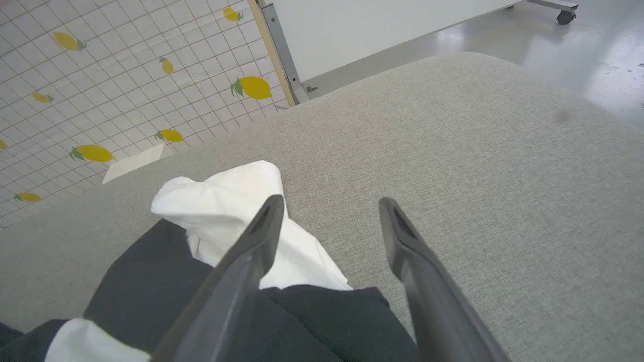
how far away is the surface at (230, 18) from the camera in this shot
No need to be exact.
66 centimeters.
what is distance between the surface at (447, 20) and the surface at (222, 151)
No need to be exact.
112 centimeters.
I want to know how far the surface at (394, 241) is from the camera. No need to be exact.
9 centimeters.
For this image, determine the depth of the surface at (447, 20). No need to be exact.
101 centimeters.
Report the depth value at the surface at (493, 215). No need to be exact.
20 centimeters.
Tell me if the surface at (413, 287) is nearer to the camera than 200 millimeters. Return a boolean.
True
